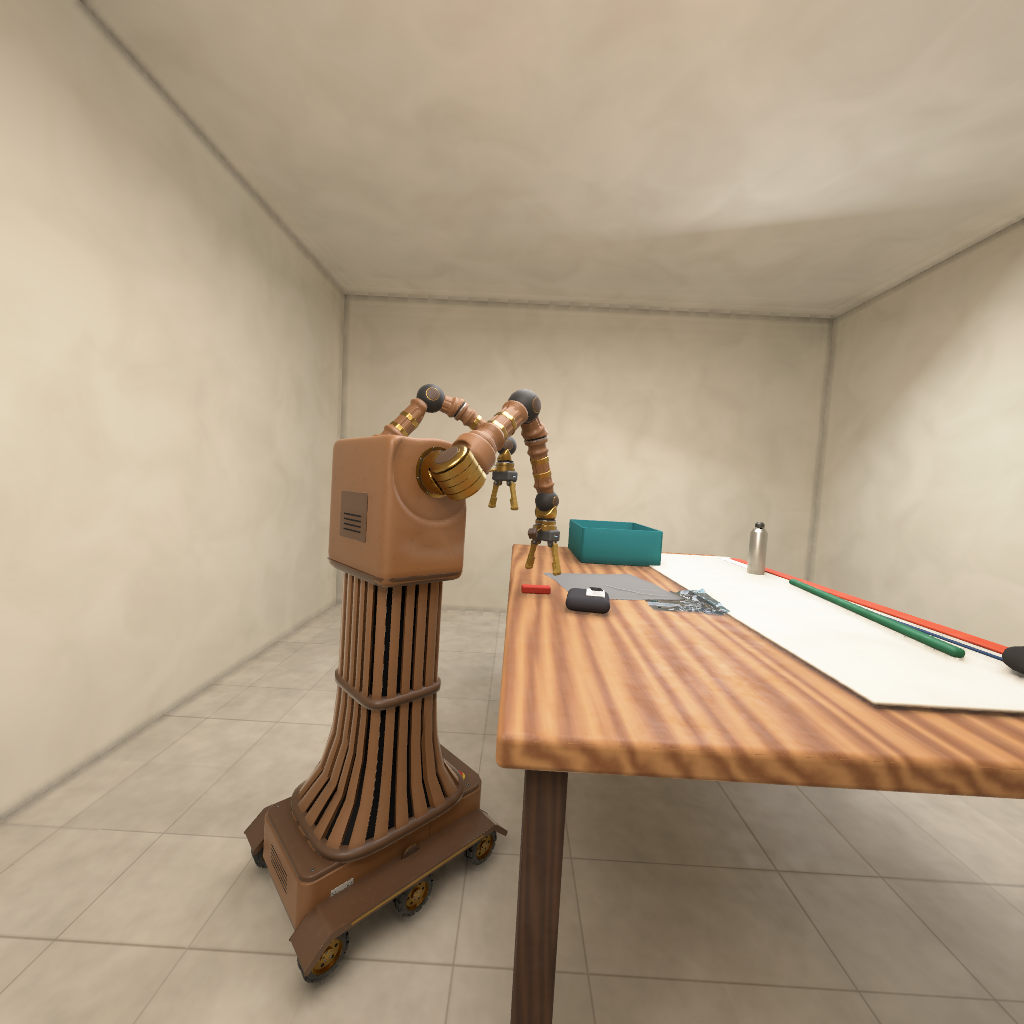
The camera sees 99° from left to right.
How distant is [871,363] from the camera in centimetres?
307.8

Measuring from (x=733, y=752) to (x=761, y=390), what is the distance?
3.67 metres

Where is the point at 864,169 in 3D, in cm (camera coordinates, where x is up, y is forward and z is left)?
(151.4, 191.5, -155.8)

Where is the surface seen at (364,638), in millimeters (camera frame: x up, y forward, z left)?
(-317, 1087, 370)

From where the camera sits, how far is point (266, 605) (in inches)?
103.79

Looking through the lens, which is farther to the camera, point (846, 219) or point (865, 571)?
point (865, 571)

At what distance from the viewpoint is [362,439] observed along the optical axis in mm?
1067

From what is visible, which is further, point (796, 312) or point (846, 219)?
point (796, 312)

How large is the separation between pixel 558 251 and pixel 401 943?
125.35 inches

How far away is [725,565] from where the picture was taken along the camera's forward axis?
79.61 inches

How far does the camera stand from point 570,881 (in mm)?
1189

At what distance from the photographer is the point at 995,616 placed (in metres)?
2.20

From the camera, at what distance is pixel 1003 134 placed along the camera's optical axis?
1699 mm

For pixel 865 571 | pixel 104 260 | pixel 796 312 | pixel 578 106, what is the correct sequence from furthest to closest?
pixel 796 312, pixel 865 571, pixel 578 106, pixel 104 260

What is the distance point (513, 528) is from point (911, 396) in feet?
9.20

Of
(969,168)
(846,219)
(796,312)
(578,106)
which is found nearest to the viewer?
(578,106)

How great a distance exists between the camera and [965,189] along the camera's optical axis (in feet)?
6.57

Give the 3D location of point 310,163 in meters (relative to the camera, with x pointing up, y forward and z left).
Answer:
(1.657, 2.060, 0.958)

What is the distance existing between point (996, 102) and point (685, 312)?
1.96 metres

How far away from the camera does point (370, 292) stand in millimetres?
3457

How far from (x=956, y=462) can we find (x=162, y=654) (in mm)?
4148

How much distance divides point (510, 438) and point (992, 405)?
2.66 meters

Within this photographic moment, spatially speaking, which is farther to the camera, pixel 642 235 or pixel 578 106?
pixel 642 235
